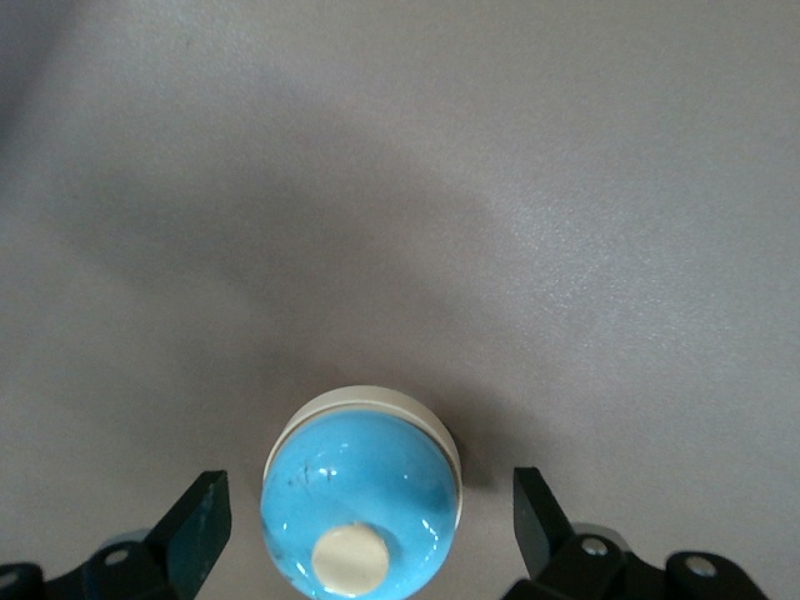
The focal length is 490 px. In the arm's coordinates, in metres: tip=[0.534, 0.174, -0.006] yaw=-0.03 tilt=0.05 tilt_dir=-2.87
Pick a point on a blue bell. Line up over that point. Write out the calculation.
Blue bell: at (360, 506)
Spot straight below the gripper: (371, 478)
Offset right in the image ≈ 0.002 m
Offset up in the image ≈ 0.012 m (measured parallel to the ground, though from here the point appears below the landing spot)
Image right, in the arm's axes = (cos(yaw), sin(yaw)) = (cos(-0.03), sin(-0.03)) = (1.000, -0.030)
Image up, in the arm's axes = (-sin(yaw), cos(yaw)) = (0.030, 1.000)
Move = offset right * image right + offset up * image up = 0.002 * (1.000, -0.030) + 0.012 * (0.030, 1.000) = (0.002, 0.012) m
Target = tip + move = (0.534, 0.174) + (0.002, 0.012) = (0.536, 0.186) m
Distance to move = sqrt(0.002^2 + 0.012^2) = 0.012 m
Lined up already (within 0.02 m)? 0.012 < 0.02, so yes
